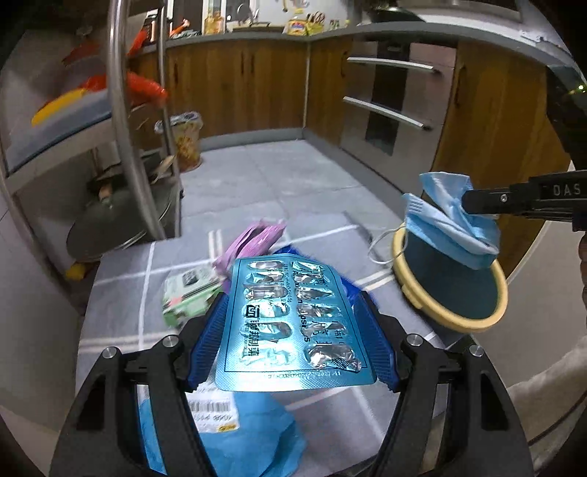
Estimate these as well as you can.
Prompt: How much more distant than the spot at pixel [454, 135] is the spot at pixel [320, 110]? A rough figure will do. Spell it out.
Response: Twenty-eight inches.

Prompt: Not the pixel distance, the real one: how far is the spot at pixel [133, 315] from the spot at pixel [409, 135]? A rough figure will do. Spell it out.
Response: Thirty-seven inches.

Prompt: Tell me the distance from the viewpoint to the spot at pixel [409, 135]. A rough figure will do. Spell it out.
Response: Twenty-seven inches.

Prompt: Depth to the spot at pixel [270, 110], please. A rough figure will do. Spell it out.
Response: Fifty-two inches.

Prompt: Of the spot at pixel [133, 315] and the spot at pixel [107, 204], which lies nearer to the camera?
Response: The spot at pixel [133, 315].

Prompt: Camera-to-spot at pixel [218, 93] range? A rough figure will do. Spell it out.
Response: Forty-four inches.

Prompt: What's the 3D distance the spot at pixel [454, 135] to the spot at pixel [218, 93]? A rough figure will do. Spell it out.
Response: Fifty inches.

